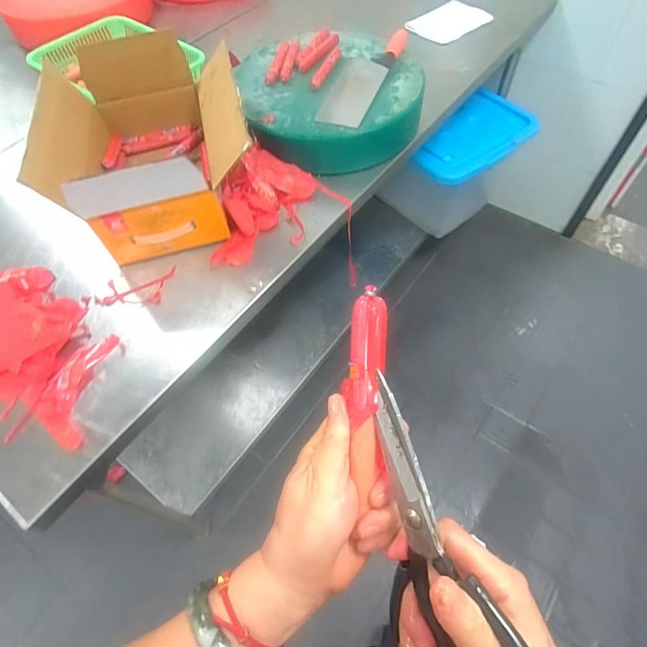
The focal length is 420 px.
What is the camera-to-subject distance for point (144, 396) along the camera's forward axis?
0.621 metres

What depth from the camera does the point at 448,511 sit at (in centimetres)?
124.1

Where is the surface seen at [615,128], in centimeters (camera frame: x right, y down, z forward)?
(92.4, -61.7, 133.9)

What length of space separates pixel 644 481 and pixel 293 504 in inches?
56.56

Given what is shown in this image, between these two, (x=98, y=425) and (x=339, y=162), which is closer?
(x=98, y=425)

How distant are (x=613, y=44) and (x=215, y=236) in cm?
131.1

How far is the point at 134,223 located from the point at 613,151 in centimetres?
149.3

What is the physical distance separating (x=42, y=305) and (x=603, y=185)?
5.748 feet

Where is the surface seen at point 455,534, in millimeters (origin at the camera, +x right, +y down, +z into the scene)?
(80, 127, 255)

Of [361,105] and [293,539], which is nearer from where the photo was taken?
[293,539]

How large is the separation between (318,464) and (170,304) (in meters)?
0.513

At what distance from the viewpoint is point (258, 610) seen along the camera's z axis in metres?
0.251

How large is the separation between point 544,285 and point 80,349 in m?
1.554

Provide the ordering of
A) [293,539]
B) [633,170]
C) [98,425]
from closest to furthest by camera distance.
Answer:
[293,539]
[98,425]
[633,170]

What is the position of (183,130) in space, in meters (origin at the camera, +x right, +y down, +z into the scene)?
(-0.306, -0.421, 0.925)

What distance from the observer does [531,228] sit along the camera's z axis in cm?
168.3

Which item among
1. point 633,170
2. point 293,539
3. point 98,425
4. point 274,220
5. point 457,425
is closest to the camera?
point 293,539

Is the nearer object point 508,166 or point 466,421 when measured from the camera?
point 466,421

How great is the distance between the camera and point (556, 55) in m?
1.341

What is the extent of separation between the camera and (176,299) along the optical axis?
70.3 cm

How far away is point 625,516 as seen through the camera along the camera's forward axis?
1.211 m

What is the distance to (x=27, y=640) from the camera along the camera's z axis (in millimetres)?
1138

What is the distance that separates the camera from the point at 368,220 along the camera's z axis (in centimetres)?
139.9
